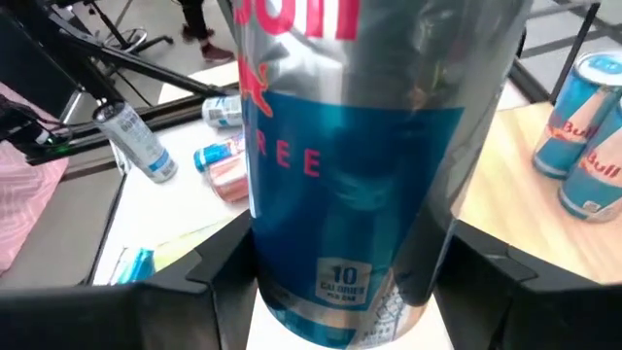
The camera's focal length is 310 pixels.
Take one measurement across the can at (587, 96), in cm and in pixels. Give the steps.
True span: about 13.6 cm
Edge pixels: (544, 174), (613, 51)
Apparent span = sqrt((613 - 544)^2 + (174 - 51)^2) = 141 px
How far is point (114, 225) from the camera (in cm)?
55.0
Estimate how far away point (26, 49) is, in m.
2.640
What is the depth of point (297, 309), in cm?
8.0
